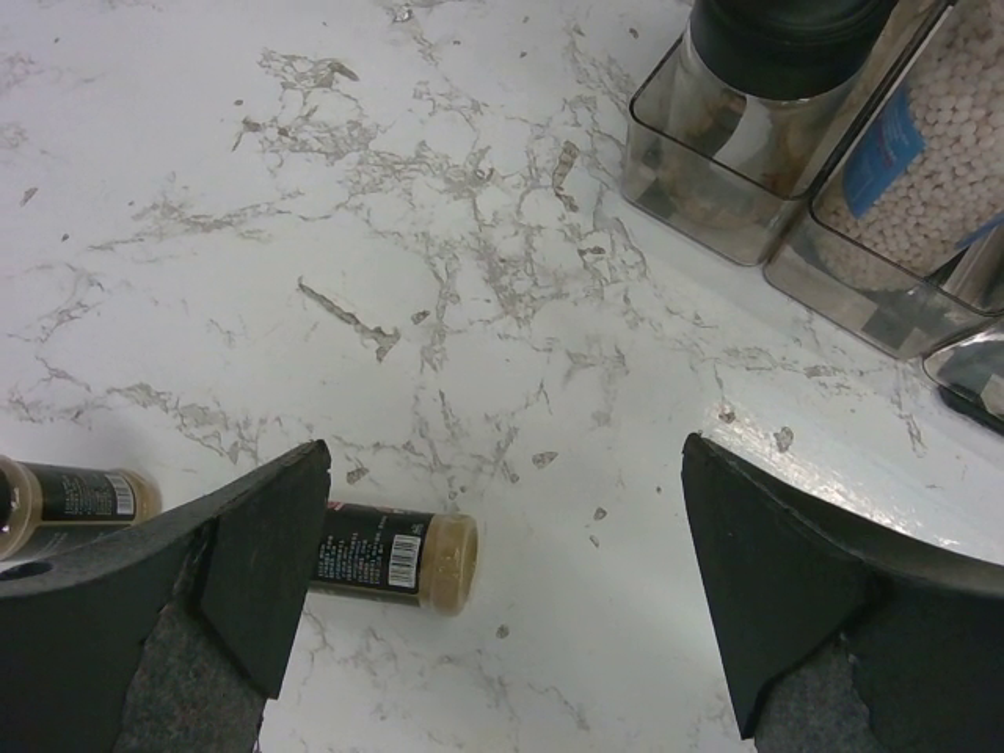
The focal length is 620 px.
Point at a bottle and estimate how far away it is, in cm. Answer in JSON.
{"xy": [388, 556], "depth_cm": 23.3}
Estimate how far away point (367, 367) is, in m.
0.292
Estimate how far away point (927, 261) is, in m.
0.243
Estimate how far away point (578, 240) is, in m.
0.298
